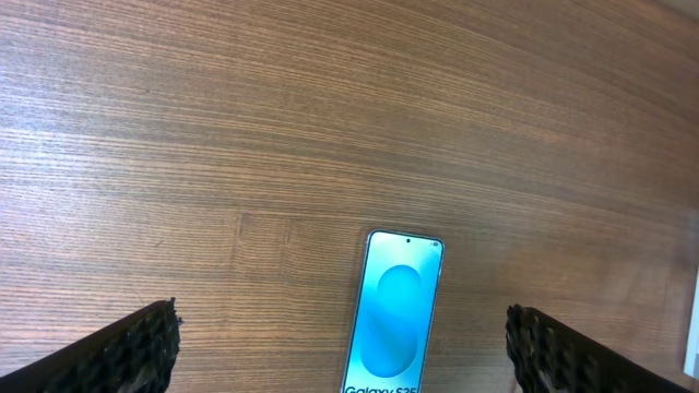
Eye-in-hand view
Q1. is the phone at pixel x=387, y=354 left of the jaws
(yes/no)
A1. no

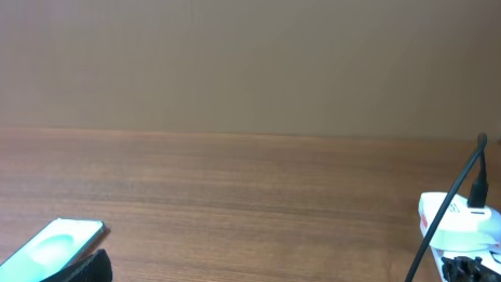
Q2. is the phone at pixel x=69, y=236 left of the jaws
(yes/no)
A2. yes

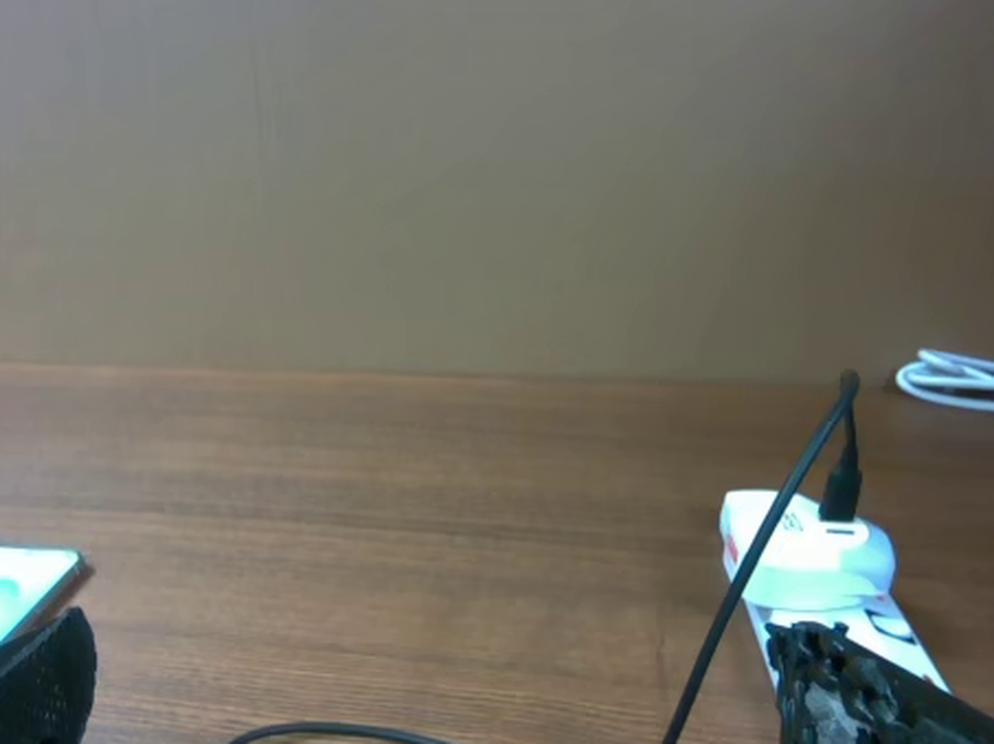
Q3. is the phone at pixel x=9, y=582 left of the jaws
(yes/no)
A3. yes

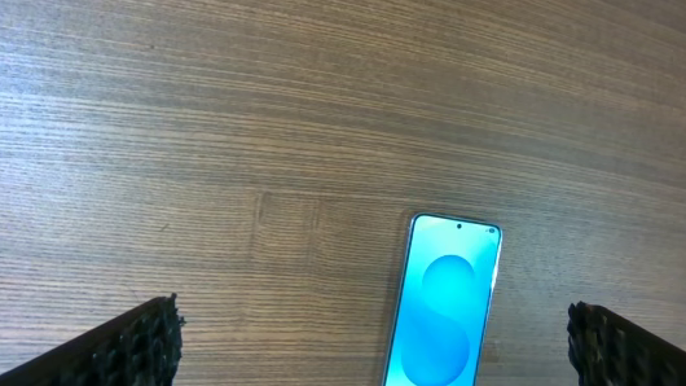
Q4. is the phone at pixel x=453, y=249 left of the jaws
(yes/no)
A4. no

